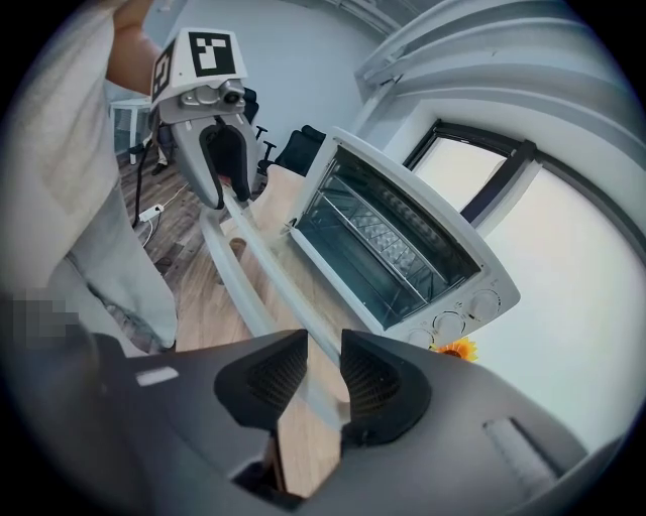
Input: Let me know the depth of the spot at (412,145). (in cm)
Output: I'd say 118.8 cm.
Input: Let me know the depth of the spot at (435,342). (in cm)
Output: I'd say 21.1 cm.
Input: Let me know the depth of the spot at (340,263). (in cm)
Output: I'd say 39.0 cm.
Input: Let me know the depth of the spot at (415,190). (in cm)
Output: I'd say 19.1 cm.
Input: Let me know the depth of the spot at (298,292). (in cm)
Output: I'd say 12.8 cm.
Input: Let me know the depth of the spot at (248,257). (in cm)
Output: I'd say 28.4 cm.
